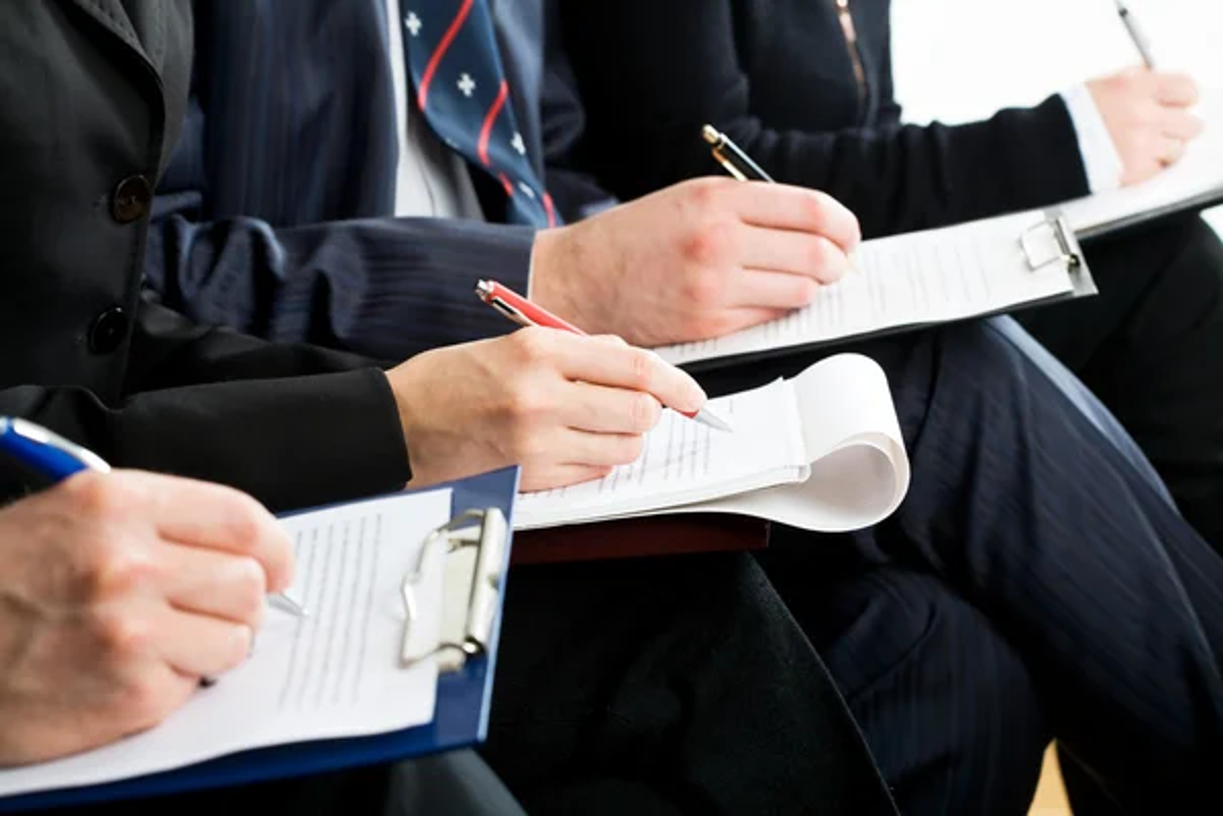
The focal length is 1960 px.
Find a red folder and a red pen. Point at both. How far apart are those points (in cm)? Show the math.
Red folder: pixel (641, 537), depth ≈ 90.4 cm
Red pen: pixel (553, 321), depth ≈ 97.7 cm
Difference across the image ≈ 11.1 cm
Depth difference = 97.7 - 90.4 = 7.3 cm
Distance = sqrt(difference across the image^2 + depth difference^2) = sqrt(11.1^2 + 7.3^2) = 13.3 cm
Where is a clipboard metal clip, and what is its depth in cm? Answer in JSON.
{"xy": [457, 580], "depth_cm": 80.5}
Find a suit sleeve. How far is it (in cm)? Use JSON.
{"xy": [337, 278], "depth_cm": 108.2}
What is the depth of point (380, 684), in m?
0.775
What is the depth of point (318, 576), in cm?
83.6
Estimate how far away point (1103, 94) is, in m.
1.230
